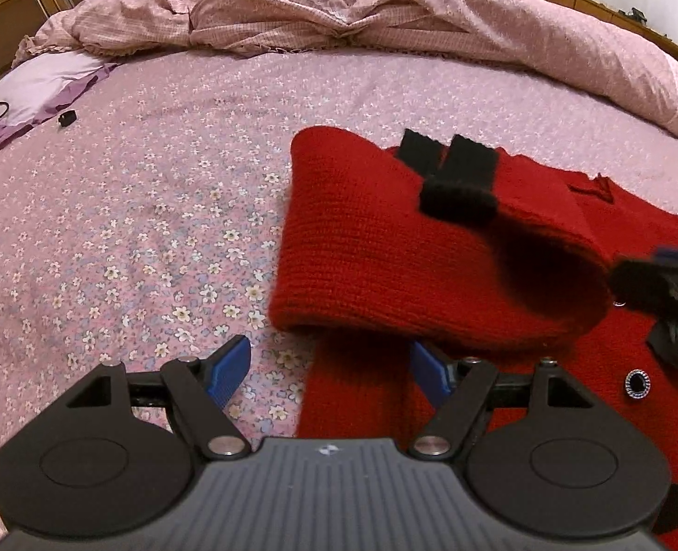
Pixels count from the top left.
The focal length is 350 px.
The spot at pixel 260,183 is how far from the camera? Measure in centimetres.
27.2 cm.
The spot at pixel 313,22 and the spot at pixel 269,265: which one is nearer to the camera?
The spot at pixel 269,265.
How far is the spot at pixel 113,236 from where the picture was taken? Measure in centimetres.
22.7 cm.
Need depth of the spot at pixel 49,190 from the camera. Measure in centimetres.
26.4 cm.
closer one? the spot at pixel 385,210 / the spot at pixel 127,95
The spot at pixel 385,210.
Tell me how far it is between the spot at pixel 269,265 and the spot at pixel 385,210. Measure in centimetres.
8.8 cm.
